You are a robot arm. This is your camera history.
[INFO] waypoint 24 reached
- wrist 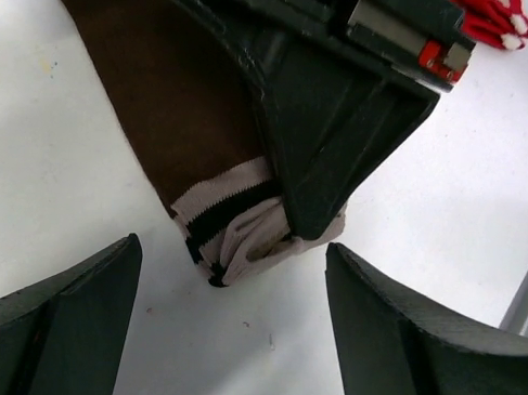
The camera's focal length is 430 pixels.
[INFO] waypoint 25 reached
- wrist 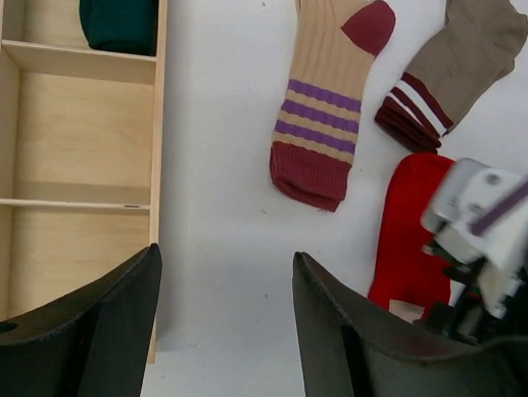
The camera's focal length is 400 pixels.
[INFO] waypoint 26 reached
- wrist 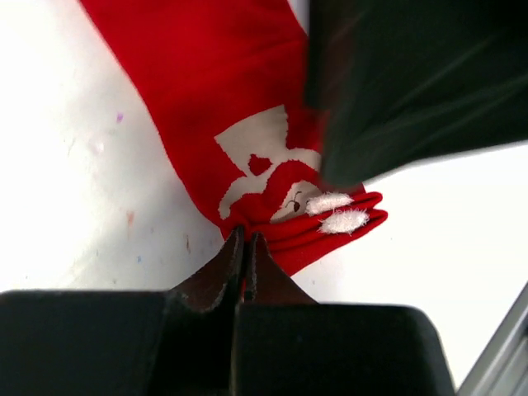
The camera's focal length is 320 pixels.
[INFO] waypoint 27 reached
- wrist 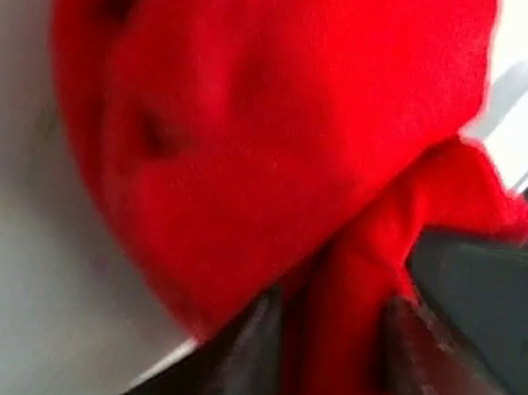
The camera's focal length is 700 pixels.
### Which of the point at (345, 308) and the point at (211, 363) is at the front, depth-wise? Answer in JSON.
{"result": "point at (211, 363)"}

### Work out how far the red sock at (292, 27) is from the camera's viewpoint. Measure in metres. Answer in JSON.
{"result_m": 0.09}

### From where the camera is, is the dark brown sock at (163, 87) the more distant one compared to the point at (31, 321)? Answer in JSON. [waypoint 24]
{"result": true}

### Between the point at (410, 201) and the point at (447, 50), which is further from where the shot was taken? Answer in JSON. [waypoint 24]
{"result": "point at (410, 201)"}

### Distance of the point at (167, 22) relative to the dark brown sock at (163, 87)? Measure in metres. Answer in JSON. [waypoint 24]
{"result_m": 0.03}

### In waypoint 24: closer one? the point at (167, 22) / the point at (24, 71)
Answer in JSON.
{"result": "point at (24, 71)"}

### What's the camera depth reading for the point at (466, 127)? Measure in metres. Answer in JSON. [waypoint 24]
{"result_m": 0.29}

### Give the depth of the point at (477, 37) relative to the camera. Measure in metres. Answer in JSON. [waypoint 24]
{"result_m": 0.31}

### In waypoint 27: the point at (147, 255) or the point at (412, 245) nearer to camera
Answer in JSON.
{"result": "point at (147, 255)"}

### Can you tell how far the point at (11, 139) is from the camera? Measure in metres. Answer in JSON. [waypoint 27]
{"result_m": 0.07}

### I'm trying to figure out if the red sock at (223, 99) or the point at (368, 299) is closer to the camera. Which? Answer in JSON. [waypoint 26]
{"result": "red sock at (223, 99)"}

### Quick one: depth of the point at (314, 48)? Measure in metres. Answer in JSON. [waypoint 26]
{"result_m": 0.12}

